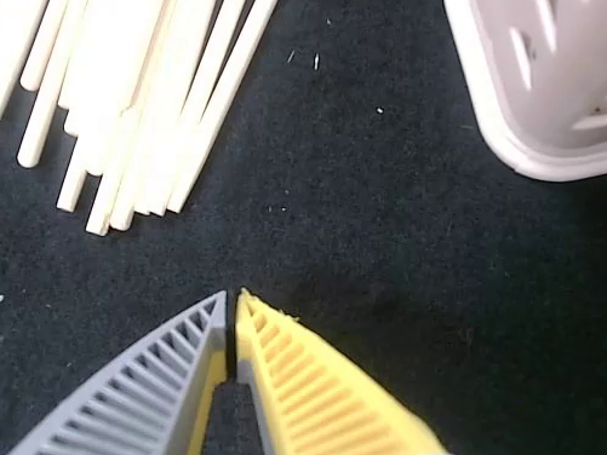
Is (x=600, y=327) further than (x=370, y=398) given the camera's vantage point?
Yes

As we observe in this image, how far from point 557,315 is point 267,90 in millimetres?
96

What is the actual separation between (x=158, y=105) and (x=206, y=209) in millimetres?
34

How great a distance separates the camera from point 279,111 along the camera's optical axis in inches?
6.13

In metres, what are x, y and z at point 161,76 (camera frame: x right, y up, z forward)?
(-0.041, 0.044, 0.157)

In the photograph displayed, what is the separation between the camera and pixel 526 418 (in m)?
0.137

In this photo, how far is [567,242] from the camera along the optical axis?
143 mm

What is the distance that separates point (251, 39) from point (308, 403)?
0.106 meters

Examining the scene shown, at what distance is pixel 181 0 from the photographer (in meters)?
0.161

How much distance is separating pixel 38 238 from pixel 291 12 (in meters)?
0.099

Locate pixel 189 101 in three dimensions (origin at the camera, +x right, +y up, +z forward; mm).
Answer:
(-33, 36, 155)

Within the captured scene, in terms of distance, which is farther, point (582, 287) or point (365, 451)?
point (582, 287)

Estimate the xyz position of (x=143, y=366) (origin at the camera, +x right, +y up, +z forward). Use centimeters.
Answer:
(-3.0, -2.6, 10.3)

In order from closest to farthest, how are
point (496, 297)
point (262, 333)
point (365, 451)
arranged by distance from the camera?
point (365, 451) < point (262, 333) < point (496, 297)

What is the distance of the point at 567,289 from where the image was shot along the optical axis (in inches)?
5.56

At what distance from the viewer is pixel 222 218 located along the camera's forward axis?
152 millimetres

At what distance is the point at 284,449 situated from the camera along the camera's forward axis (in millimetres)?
87

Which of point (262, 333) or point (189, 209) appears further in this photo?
point (189, 209)

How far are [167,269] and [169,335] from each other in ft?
0.134

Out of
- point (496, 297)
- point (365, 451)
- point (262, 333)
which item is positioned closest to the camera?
point (365, 451)

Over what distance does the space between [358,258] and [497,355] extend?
1.61 inches

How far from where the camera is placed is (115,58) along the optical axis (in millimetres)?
158

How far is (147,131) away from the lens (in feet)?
0.507
